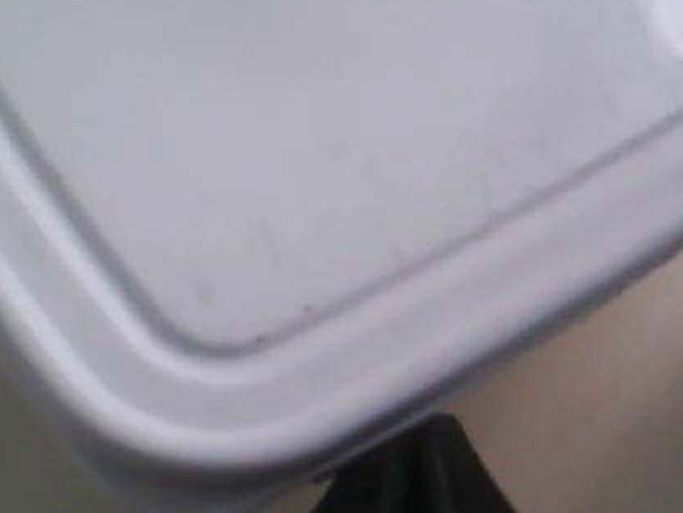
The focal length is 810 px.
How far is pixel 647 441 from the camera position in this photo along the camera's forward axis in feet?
0.548

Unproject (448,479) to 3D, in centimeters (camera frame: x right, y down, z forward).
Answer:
(1.2, 2.6, 9.4)

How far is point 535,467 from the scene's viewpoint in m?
0.162

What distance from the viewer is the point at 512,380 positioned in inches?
6.50

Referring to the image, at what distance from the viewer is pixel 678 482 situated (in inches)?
6.53

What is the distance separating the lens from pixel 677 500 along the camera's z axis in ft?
0.540

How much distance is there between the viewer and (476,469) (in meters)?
0.097

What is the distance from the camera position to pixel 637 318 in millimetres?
174

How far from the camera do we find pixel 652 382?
0.171 m

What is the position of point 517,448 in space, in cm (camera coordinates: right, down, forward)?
(3.6, 3.9, 16.2)

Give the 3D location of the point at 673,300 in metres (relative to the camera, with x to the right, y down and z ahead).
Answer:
(0.074, 0.010, 0.176)

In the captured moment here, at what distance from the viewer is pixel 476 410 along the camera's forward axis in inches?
6.40
